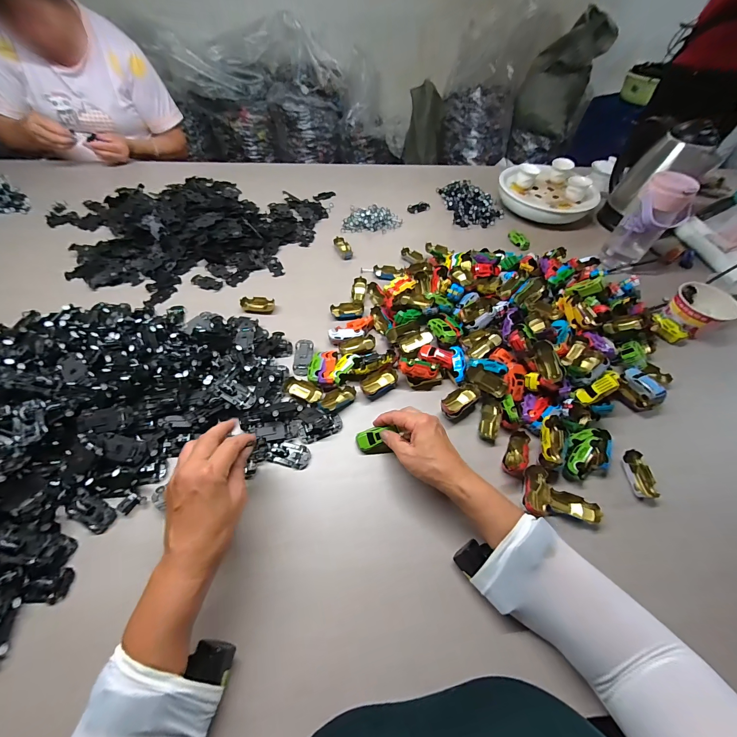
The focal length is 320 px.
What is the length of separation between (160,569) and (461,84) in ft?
8.31

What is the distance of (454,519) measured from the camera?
1.304ft

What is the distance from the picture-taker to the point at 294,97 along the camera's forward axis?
1775 millimetres

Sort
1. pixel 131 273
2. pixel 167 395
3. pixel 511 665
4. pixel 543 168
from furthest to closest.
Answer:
pixel 543 168, pixel 131 273, pixel 167 395, pixel 511 665

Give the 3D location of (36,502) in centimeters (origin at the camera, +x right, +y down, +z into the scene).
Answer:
(-39.6, 16.0, 37.8)

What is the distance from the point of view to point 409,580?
0.37 meters

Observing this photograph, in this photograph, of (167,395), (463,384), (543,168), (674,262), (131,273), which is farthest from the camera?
(543,168)

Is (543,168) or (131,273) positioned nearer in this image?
(131,273)

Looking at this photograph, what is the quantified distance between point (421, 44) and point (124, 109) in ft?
5.50

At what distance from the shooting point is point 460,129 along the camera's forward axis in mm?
1907

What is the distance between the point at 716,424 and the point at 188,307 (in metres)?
0.95

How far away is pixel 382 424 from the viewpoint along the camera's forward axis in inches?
17.75

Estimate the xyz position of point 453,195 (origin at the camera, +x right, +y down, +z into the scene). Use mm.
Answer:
(233, -475, 867)

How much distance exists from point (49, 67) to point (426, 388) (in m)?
1.35

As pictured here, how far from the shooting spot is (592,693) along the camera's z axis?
0.30 meters

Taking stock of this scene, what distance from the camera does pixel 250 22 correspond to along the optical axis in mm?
1634

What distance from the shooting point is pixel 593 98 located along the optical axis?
1.85m

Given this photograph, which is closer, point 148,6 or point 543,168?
point 543,168

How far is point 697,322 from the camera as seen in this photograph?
22.20 inches

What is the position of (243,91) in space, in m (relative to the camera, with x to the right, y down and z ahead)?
(-0.705, -1.561, 1.786)

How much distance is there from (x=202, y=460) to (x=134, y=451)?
177 mm

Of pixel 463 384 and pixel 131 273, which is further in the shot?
pixel 131 273

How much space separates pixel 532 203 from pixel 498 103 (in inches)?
63.17
